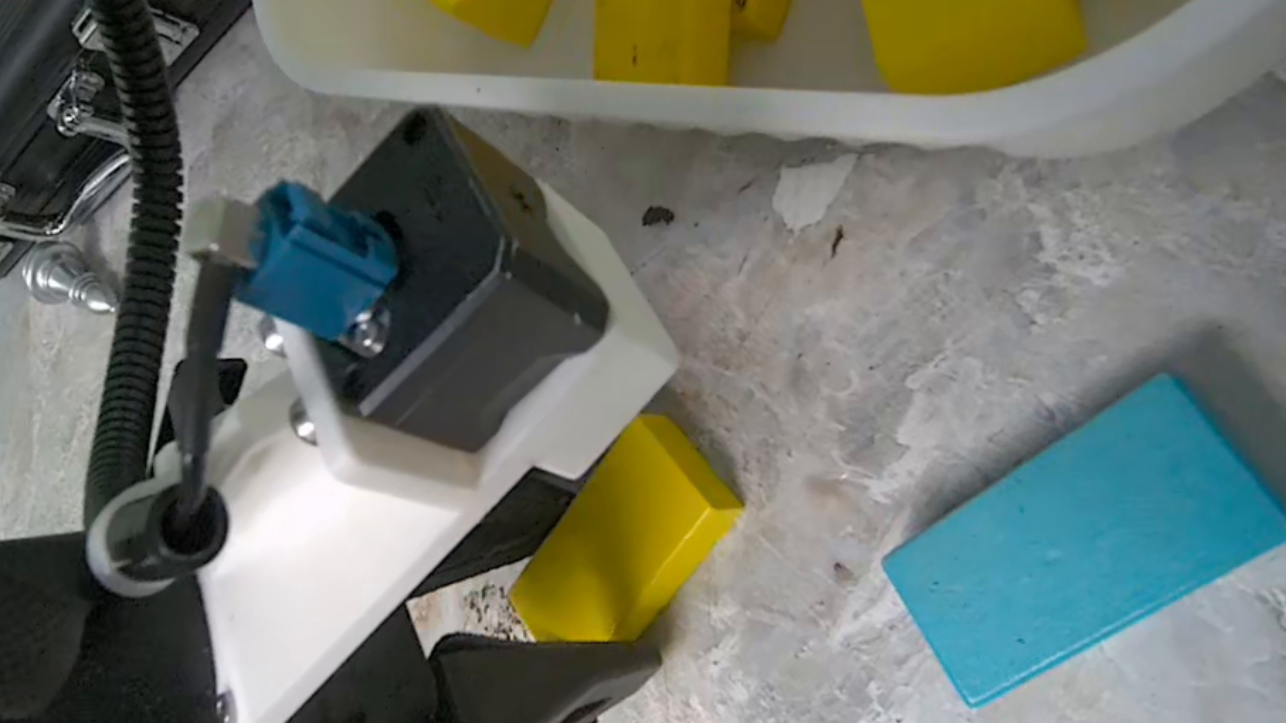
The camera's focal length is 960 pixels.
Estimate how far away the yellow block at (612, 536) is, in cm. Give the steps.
Actual span: about 3.2 cm
Edges: (573, 503), (677, 591)
Span in pixels = sqrt((677 - 573)^2 + (591 - 503)^2) = 136 px
Depth = focal length * actual span / span in pixels = 960 * 3.2 / 136 = 22.6 cm
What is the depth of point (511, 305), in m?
0.12
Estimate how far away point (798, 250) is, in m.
0.22
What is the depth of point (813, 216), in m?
0.22
